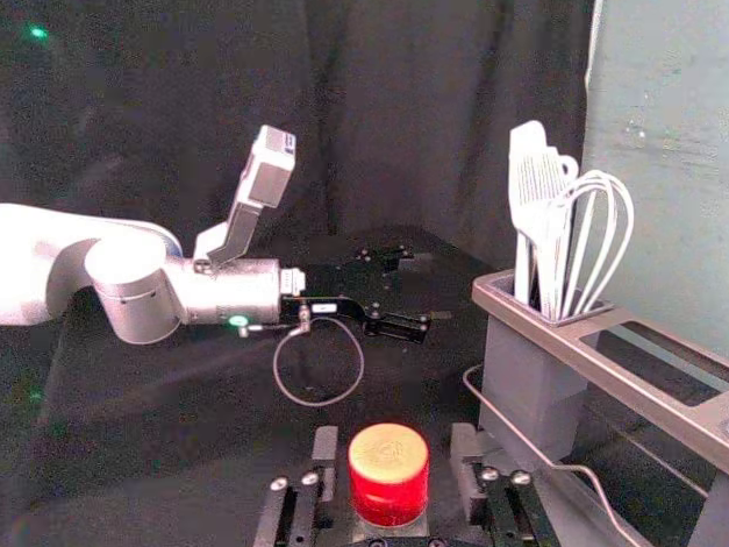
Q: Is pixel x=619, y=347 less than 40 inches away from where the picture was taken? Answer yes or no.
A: yes
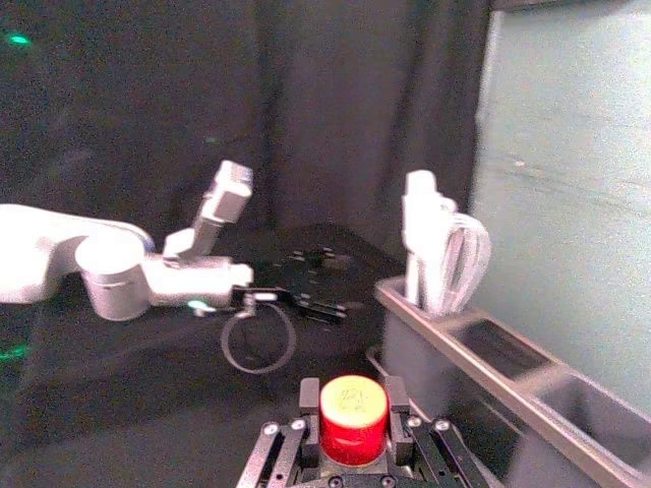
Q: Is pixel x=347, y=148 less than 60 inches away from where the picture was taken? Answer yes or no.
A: yes
